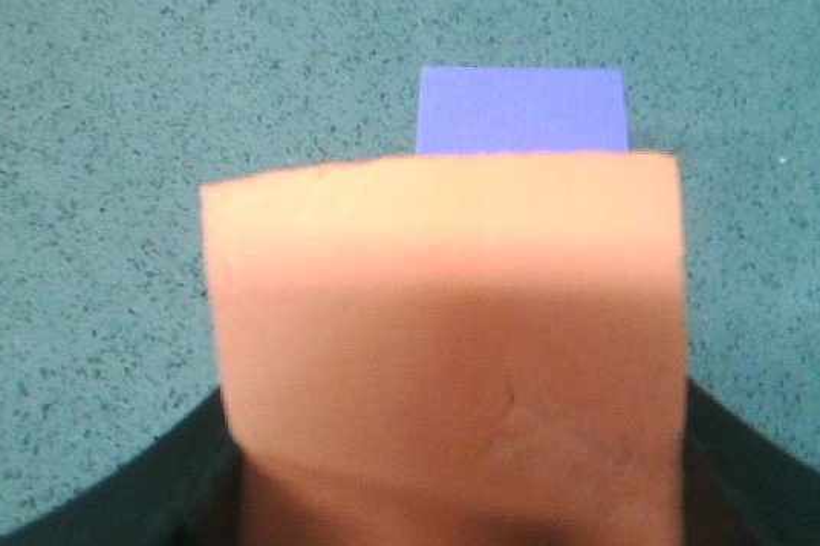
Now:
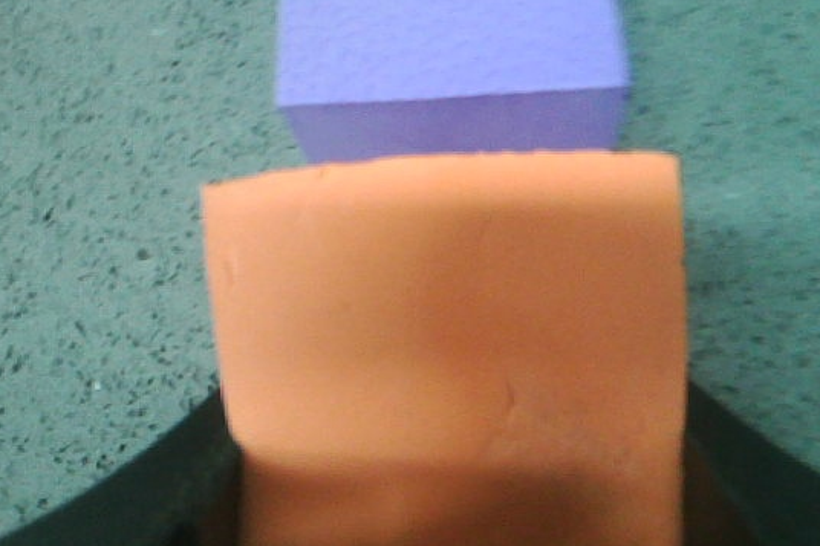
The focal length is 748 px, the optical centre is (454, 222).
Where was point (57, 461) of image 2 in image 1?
hidden
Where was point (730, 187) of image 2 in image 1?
[705, 311]
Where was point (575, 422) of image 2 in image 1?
moved
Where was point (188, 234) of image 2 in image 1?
hidden
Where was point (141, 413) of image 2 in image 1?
hidden
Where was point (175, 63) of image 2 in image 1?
hidden
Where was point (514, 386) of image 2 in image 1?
moved
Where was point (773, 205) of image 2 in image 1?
[735, 327]
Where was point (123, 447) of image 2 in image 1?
hidden
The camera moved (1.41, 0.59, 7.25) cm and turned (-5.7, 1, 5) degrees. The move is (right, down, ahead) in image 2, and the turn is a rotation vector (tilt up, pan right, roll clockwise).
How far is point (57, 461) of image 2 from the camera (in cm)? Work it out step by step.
Same point in image 1: hidden, so can't triangulate
Depth ≈ 16.5 cm
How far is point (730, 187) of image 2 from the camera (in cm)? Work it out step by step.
Same point in image 1: (705, 311)
Lens distortion: small
Corrected for the turn = (705, 311) rotated by (5.7, -1, -5) degrees = (693, 215)
Shift in x = 693 − 730 = -37 px
Pixels from centre = 693 − 454 = 239 px
Depth = (focal length × move right − pixels from centre × move ahead) / shift = (748 × 1.41 − 239 × 7.25) / (-37) = (1054.68 − 1732.75) / (-37) = -678.07 / (-37) = 18.3 cm
